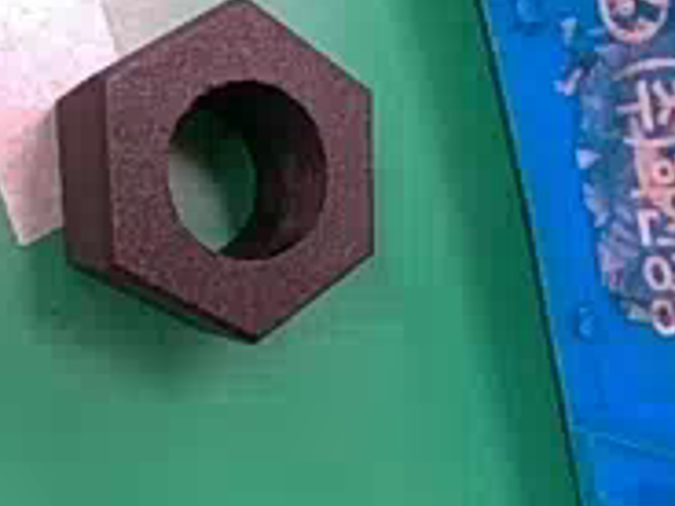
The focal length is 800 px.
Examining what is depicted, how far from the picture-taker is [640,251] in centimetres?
31.7

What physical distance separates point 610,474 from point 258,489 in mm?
162

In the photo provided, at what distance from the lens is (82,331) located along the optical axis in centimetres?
25.4

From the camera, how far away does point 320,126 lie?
0.786ft

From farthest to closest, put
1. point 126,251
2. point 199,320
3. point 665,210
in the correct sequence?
point 665,210 > point 199,320 > point 126,251

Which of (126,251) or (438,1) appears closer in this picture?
(126,251)

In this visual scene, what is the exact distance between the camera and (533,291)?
13.90 inches

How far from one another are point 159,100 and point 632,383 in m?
0.235

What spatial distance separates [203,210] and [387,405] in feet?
0.354

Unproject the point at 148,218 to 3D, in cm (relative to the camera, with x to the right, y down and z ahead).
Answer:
(-5.1, -0.9, 21.2)

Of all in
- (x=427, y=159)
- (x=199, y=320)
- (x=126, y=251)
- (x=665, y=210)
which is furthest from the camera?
(x=427, y=159)

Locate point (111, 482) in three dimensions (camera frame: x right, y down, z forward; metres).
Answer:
(-0.076, 0.077, 0.259)

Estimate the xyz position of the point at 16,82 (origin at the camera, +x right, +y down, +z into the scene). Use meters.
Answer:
(-0.099, -0.052, 0.244)

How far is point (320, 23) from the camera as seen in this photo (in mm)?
297

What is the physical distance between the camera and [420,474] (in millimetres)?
323

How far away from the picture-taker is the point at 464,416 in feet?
1.098

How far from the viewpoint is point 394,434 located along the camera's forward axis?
317 millimetres

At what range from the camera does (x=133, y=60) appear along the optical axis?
0.209 meters

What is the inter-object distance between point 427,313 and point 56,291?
0.482ft

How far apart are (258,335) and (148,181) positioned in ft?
0.177

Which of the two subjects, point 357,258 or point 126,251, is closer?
point 126,251

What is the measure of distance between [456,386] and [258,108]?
148mm

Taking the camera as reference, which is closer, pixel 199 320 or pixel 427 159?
pixel 199 320
